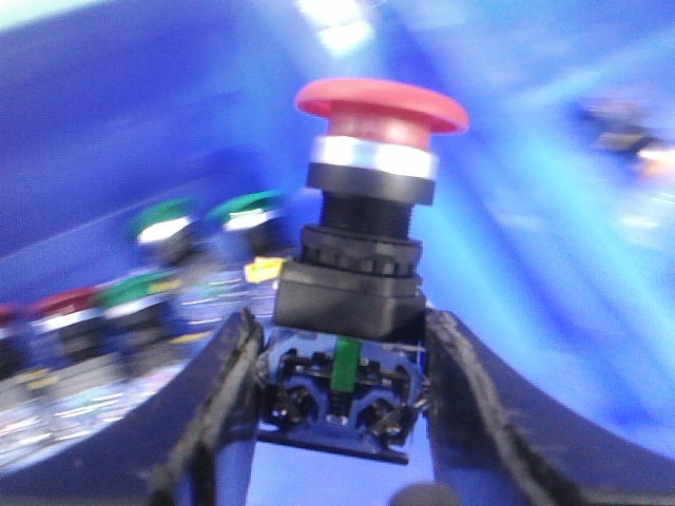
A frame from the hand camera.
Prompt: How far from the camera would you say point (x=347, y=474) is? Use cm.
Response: 29.2 centimetres

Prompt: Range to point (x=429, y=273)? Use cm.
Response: 18.2 centimetres

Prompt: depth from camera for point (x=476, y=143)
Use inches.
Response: 8.5 inches

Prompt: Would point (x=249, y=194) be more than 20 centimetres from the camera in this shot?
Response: Yes

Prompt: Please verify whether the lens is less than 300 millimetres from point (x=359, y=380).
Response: Yes

